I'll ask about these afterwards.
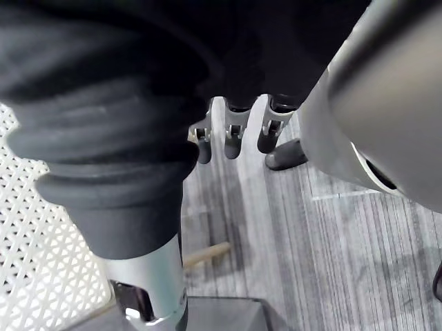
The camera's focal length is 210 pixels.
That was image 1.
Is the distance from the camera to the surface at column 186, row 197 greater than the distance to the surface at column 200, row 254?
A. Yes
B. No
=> A.
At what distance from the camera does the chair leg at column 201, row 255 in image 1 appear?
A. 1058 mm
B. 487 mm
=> B.
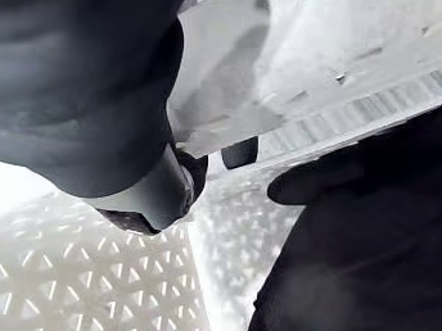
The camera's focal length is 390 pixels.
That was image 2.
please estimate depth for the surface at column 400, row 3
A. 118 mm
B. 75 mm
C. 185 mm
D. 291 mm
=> B.
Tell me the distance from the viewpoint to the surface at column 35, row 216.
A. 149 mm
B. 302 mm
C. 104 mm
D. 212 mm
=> A.
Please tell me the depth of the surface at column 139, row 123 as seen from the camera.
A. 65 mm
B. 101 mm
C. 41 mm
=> A.
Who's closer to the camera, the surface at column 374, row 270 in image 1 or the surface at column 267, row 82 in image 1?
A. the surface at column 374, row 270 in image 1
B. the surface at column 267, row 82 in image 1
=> B.
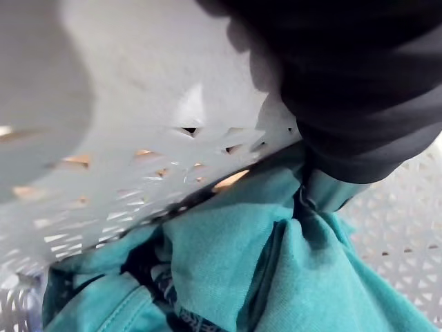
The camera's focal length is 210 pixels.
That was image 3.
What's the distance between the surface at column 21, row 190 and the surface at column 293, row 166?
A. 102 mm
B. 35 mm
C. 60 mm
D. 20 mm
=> A.
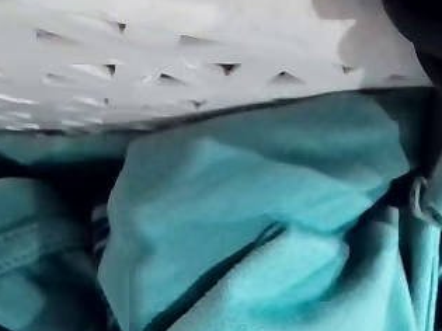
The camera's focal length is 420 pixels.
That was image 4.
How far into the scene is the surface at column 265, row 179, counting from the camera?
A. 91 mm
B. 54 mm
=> A.
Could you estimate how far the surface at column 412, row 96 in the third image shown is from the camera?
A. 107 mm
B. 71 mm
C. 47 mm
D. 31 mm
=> C.
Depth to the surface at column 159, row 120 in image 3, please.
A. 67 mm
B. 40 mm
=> A.
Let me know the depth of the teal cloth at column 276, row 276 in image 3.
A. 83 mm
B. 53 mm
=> A.
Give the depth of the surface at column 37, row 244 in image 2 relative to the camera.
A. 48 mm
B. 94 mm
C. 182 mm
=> C.
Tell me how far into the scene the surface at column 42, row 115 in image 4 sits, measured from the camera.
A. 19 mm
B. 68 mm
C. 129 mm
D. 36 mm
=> C.
